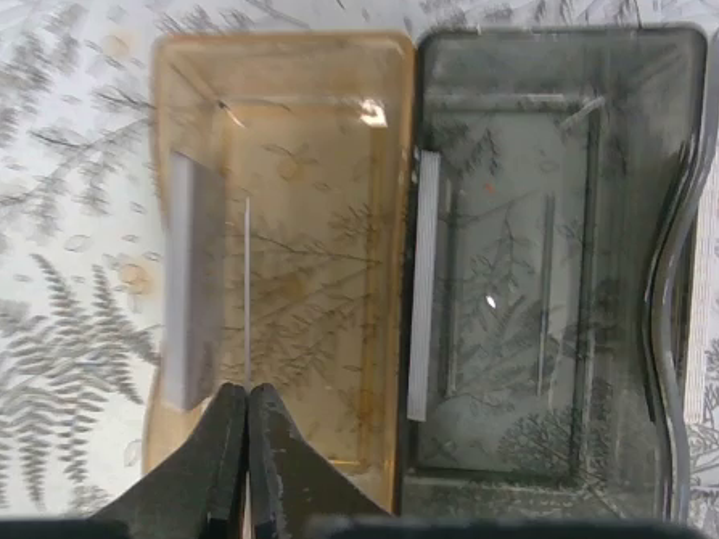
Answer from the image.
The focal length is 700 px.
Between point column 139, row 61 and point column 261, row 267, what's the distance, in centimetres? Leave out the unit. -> 9.8
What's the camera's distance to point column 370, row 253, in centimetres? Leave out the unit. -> 27.9
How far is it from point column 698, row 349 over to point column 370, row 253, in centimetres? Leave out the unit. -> 12.7
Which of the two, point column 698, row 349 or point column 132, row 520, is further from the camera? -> point column 698, row 349
